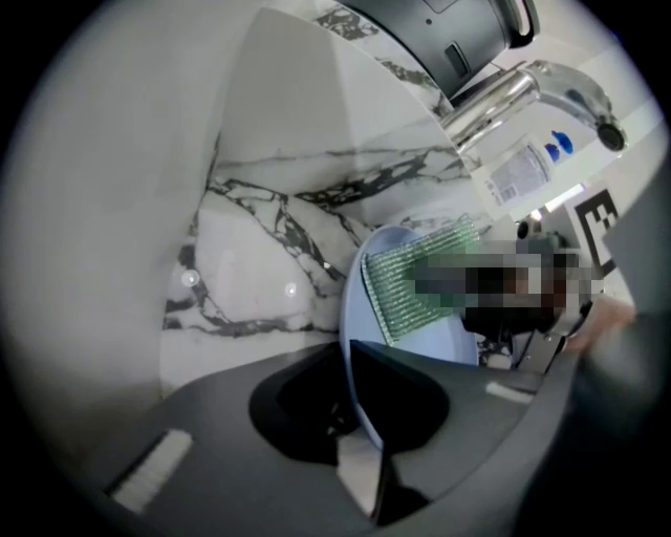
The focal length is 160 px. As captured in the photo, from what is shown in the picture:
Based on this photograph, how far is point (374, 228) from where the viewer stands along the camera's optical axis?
0.207 metres

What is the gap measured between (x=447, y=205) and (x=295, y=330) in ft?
0.715

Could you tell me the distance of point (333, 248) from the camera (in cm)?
15.1

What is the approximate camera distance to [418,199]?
16.3cm

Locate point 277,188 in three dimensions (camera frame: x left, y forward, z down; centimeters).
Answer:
(5.8, 13.5, -7.4)

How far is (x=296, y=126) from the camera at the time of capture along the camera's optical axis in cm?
8.7

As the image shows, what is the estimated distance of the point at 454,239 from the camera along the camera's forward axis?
13.3 centimetres

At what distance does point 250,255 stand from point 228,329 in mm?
52

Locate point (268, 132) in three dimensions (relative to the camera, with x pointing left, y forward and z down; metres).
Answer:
(0.050, 0.087, -0.096)

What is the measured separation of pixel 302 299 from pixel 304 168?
10.8cm

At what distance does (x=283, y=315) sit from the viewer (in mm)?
99

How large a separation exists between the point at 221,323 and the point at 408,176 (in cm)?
19.0

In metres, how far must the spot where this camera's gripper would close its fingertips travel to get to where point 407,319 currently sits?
0.061

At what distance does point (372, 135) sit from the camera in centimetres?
9.8

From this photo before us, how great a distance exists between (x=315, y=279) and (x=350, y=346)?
0.058m

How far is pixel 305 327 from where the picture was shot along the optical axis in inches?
4.11

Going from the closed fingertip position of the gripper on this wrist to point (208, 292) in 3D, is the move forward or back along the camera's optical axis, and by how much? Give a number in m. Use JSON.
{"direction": "back", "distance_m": 0.032}

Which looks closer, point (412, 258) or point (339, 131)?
point (339, 131)

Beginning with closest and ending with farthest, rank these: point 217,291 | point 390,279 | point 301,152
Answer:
point 217,291, point 301,152, point 390,279

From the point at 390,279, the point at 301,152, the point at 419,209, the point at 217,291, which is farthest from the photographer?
the point at 419,209

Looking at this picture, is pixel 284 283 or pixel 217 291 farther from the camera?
pixel 284 283

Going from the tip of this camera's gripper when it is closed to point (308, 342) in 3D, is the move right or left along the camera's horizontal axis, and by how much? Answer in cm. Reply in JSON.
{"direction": "left", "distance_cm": 2.9}

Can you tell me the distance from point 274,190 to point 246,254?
0.242 feet

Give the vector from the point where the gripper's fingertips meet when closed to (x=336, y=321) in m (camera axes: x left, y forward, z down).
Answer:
(0.010, 0.009, -0.010)

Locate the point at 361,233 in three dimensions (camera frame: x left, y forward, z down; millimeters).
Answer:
(-27, 187, -40)

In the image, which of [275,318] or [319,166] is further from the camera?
[319,166]

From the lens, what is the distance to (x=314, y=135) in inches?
3.74
